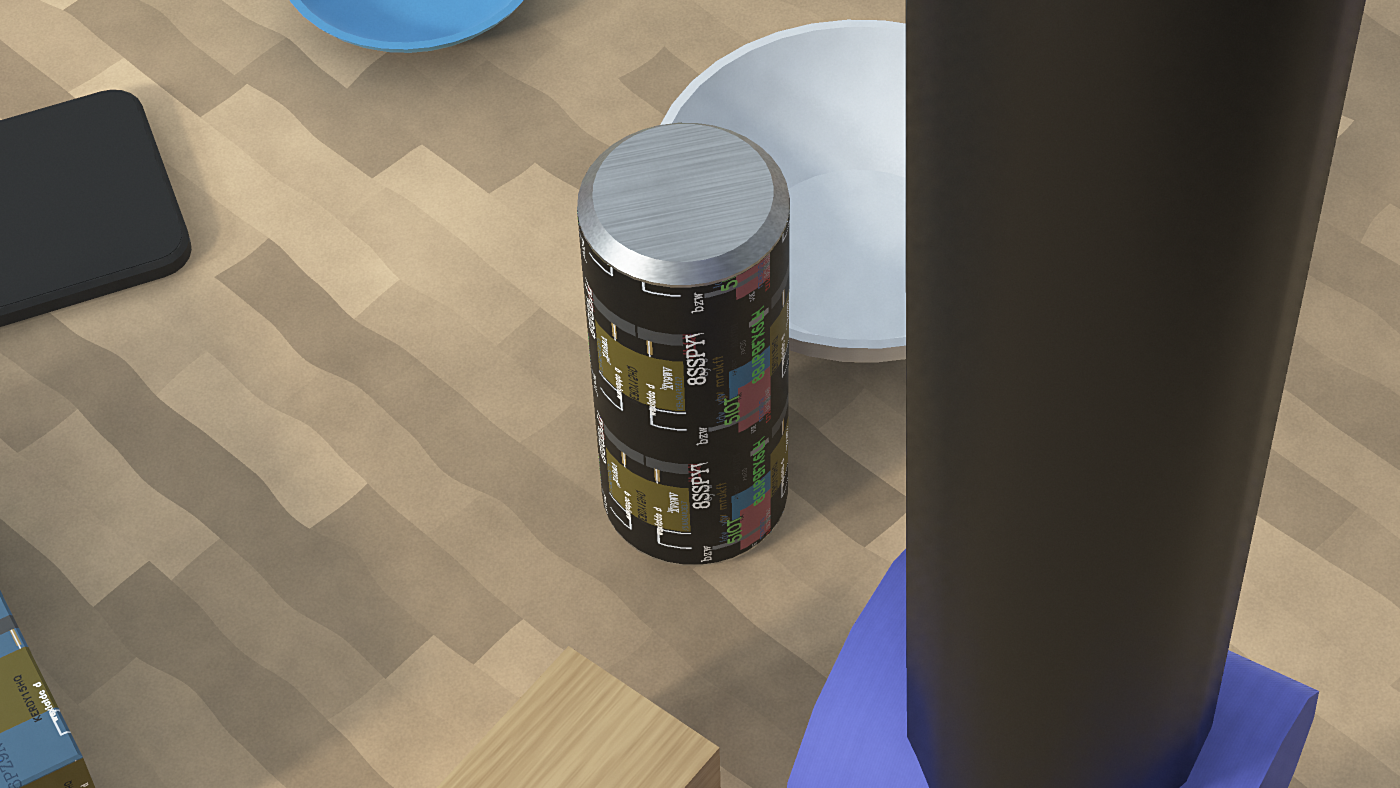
Q1. Does the can fit in 10 cm of space side to side? Write 1 for yes and 0 for no.
A1. 1

Q2. Estimate the distance from the camera to the can. Use cm. Digits only.
A2. 69.9

